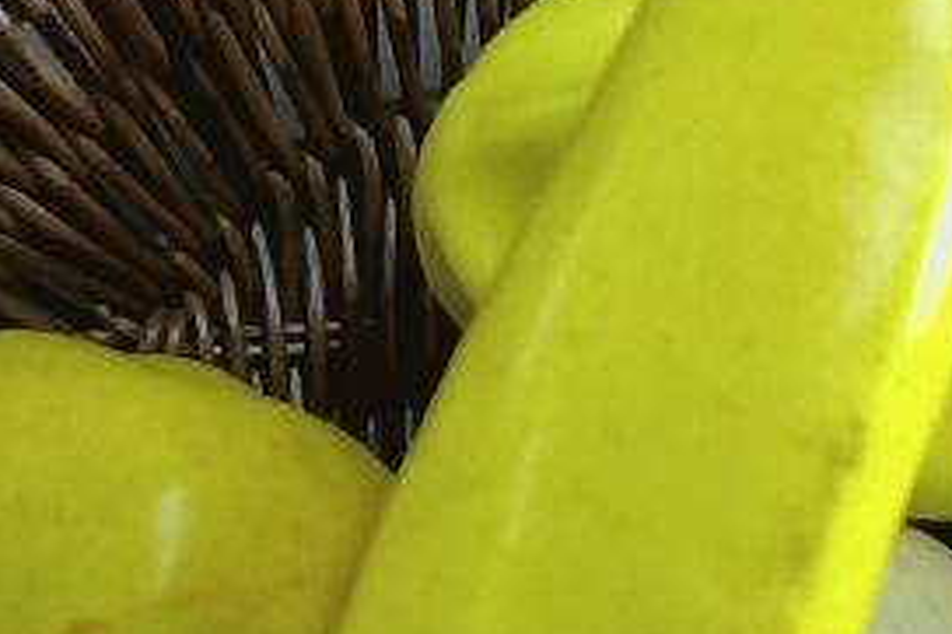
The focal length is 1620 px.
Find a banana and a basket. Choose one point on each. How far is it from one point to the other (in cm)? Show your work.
Banana: pixel (628, 558), depth ~ 12.6 cm
Basket: pixel (145, 131), depth ~ 21.0 cm
Offset across the image ~ 6.3 cm
Depth offset = 21.0 - 12.6 = 8.4 cm
Straight-line distance = sqrt(offset across the image**2 + depth offset**2) = sqrt(6.3**2 + 8.4**2) = 10.5 cm
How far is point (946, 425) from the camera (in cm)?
18.0
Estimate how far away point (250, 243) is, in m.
0.224
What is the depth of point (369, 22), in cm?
21.5
